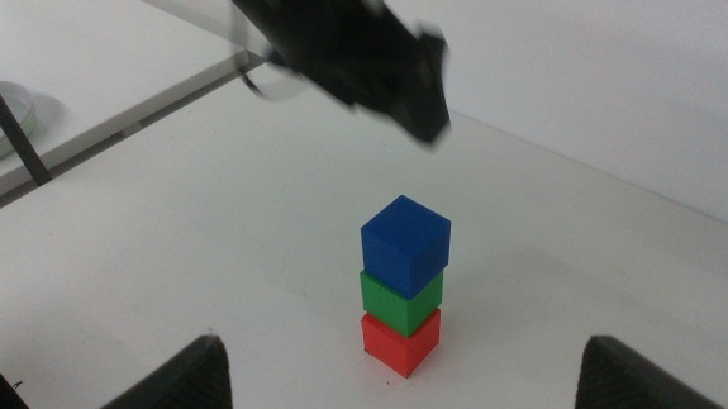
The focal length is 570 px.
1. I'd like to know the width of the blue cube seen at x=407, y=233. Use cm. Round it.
7 centimetres.
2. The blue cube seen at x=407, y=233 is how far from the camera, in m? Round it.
0.42 metres.
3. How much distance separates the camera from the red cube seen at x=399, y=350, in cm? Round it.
49 centimetres.
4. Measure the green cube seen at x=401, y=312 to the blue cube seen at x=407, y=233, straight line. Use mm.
71 millimetres.
